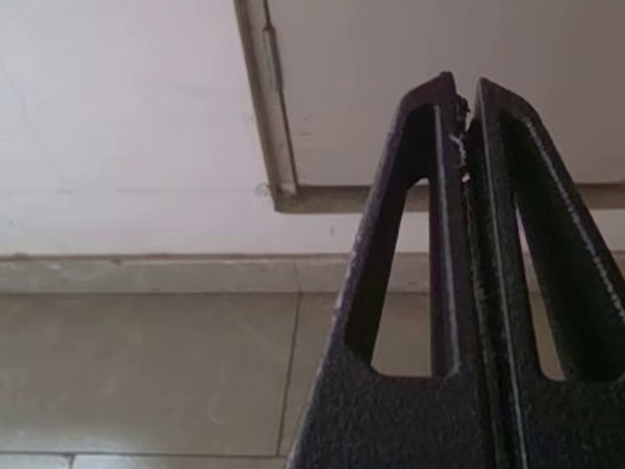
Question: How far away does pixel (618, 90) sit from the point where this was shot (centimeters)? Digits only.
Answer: 119.3

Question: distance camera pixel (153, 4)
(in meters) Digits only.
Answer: 1.132

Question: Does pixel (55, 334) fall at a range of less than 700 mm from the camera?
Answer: no

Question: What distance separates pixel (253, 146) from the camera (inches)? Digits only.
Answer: 51.2

